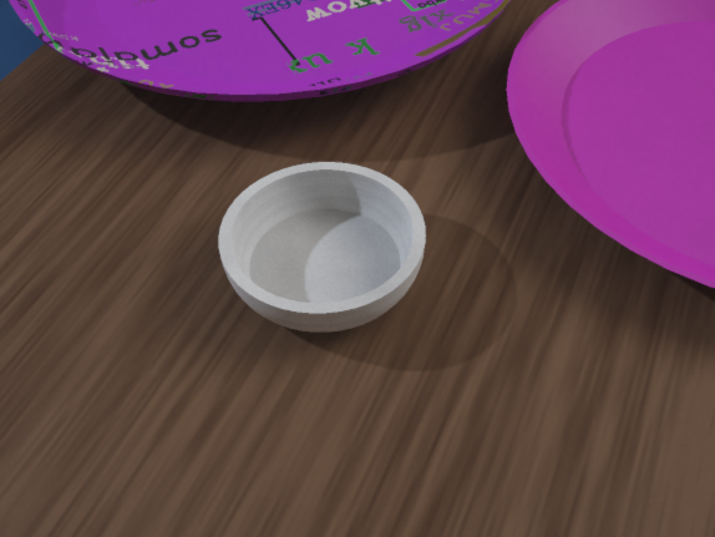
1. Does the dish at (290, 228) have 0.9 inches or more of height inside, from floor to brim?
No
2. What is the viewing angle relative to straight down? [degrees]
Roughly 41°
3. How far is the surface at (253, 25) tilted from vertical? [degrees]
Roughly 90°
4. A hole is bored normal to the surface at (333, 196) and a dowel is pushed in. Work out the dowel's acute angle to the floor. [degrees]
Roughly 23°
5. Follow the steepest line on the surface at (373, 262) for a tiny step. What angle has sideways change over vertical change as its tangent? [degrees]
Roughly 90°
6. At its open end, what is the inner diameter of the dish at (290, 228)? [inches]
Roughly 2.4 inches
